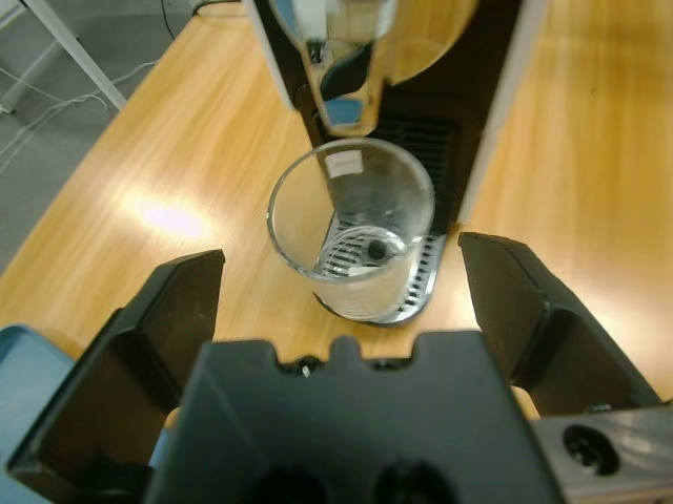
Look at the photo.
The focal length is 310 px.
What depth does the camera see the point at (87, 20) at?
It's 2023 mm away.
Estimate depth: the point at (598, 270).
That's 210 mm.
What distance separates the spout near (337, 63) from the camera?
Looks like 89 mm.
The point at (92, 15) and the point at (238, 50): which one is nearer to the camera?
It looks like the point at (238, 50) is nearer.
